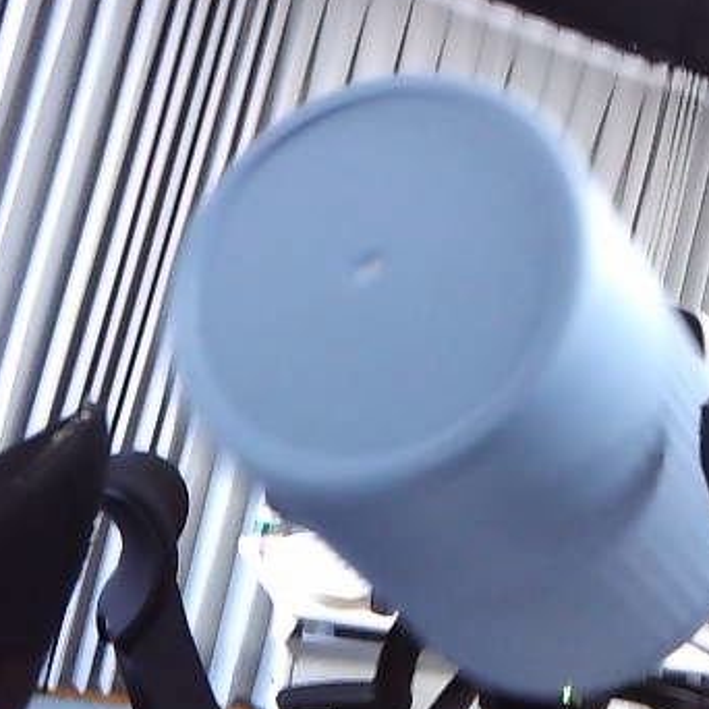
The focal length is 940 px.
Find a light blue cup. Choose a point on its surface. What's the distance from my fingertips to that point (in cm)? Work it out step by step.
Where the fingertips would meet: pixel (407, 429), depth ≈ 13.3 cm
Light blue cup: pixel (434, 382), depth ≈ 11.3 cm
Ahead = object depth - fingertip depth = 11.3 - 13.3 = -2.0 cm
Right of the fingertips ≈ 0.3 cm
Down from the fingertips ≈ -1.0 cm
Straight-line distance = sqrt(ahead^2 + right^2 + down^2) = sqrt((-2.0)^2 + 0.3^2 + (-1.0)^2) = 2.3 cm
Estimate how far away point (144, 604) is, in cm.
142.2
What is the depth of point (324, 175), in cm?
13.4
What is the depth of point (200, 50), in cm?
318.6
